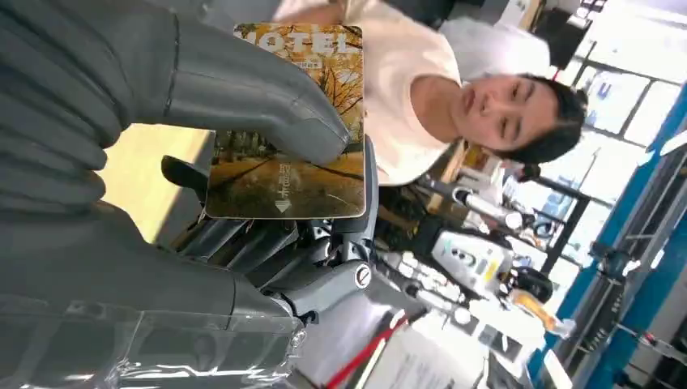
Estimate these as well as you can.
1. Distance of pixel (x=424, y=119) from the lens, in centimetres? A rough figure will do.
82 cm.
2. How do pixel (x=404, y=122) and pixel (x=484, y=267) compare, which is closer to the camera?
Pixel (x=404, y=122).
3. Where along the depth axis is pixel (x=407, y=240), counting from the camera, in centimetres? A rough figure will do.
201 cm.
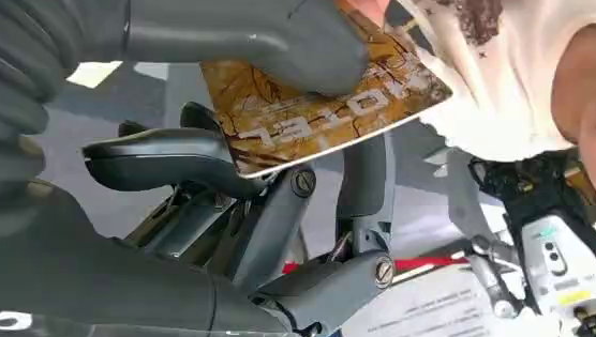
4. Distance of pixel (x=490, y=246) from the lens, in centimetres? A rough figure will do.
181 cm.
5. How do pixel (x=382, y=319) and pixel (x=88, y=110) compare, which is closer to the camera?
Pixel (x=88, y=110).
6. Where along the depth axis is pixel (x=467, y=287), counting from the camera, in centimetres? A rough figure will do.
605 cm.
